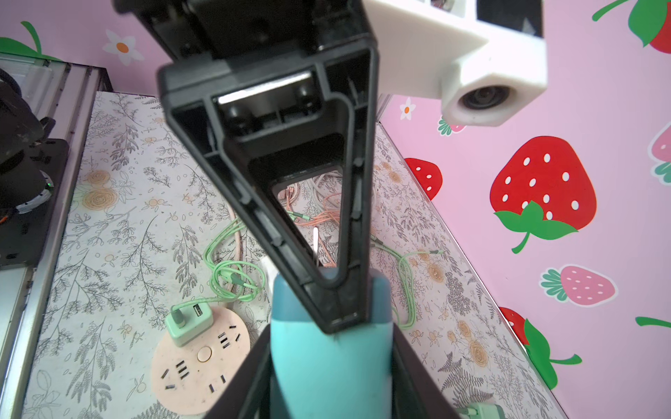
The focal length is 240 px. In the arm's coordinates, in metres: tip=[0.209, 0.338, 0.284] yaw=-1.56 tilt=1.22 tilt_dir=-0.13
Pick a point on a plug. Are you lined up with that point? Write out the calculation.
Plug: pixel (329, 359)
Spot straight below the gripper: (328, 338)
Error right in the image ≈ -0.007 m
Error up in the image ≈ -0.010 m
Image right, in the arm's axes = (cos(yaw), sin(yaw)) = (cos(-1.56), sin(-1.56)) = (0.011, -1.000)
Image up, in the arm's axes = (-sin(yaw), cos(yaw)) = (1.000, 0.011)
Move = error right × image right + error up × image up = -0.007 × (0.011, -1.000) + (-0.010) × (1.000, 0.011) = (-0.010, 0.007) m
Target = tip + move = (0.209, 0.338) + (-0.010, 0.007) = (0.199, 0.345) m
Length of the move = √((-0.010)² + 0.007²) = 0.012 m
Lined up (within 0.02 m)? 0.012 < 0.02, so yes
